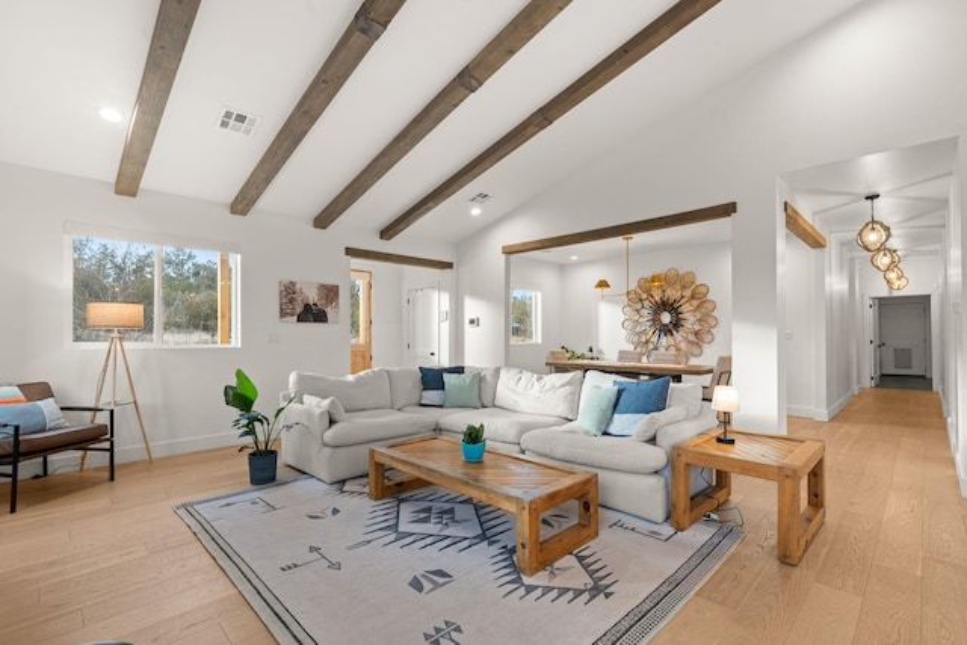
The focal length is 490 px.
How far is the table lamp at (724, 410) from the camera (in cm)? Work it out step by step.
Edges: (724, 385), (724, 444)
True size: about 36.8 cm
Size in the image = 444 - 385 = 59 px
Depth = focal length * true size / size in the image = 490 * 36.8 / 59 = 305.6 cm
